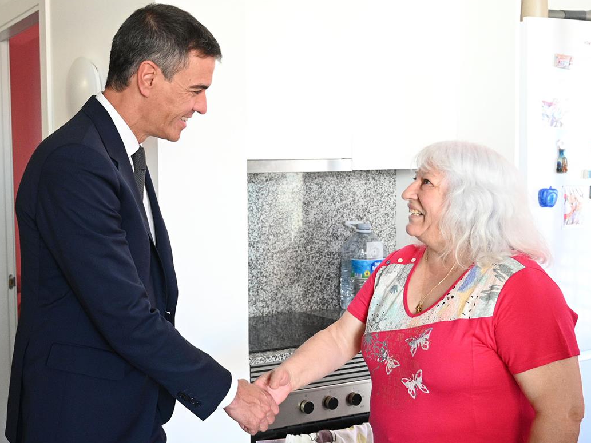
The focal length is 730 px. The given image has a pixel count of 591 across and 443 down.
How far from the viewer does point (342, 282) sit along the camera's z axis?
3.12m

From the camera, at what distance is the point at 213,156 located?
2.11 metres

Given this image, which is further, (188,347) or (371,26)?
(371,26)

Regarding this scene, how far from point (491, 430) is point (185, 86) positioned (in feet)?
3.35

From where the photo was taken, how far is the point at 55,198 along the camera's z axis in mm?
1468

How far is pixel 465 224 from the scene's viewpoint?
1.67 m

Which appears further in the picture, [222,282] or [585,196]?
[585,196]

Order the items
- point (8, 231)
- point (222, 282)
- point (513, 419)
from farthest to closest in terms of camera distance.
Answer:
1. point (8, 231)
2. point (222, 282)
3. point (513, 419)

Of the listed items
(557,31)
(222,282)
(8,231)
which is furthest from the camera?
(8,231)

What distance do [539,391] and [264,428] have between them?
730 mm

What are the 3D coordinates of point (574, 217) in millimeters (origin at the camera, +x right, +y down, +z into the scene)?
(1038, -15, 2731)

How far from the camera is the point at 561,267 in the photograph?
8.87ft

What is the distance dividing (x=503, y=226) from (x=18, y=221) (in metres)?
1.06

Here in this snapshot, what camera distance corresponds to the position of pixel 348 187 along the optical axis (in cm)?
316

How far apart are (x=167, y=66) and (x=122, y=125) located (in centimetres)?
17

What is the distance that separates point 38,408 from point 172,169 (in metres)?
0.76

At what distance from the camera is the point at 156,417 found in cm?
170

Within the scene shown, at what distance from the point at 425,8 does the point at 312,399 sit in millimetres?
1569

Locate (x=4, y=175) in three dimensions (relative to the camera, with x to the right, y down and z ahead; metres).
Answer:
(-1.34, -0.21, 3.33)

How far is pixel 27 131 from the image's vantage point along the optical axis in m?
3.55

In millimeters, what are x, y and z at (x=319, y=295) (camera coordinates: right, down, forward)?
(102, 315, 3114)

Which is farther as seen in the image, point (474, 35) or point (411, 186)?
point (474, 35)

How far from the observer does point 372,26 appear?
8.98 ft
